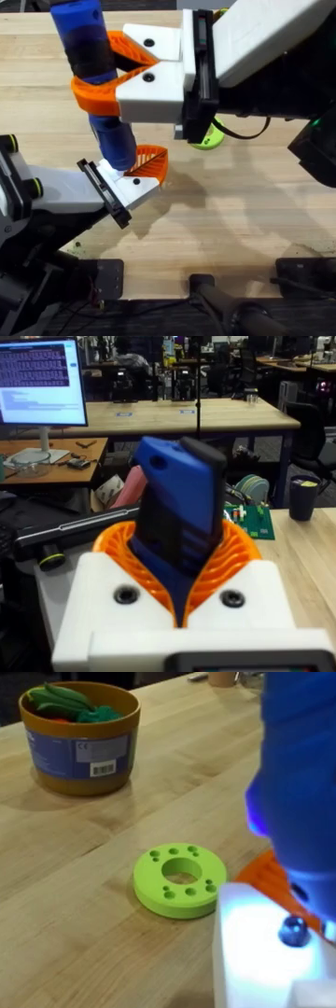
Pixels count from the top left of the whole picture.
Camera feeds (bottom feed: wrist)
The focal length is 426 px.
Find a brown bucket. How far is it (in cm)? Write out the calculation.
Position in the image: (81, 737)
Edges: (27, 738), (136, 738)
Size in the image = 136 − 27 = 109 px
True size ≈ 11.5 cm
Depth = focal length × true size ÷ size in the image = 426 × 11.5 ÷ 109 = 44.9 cm
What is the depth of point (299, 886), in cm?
9.4
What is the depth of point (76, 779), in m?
0.468
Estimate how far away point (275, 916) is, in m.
0.106
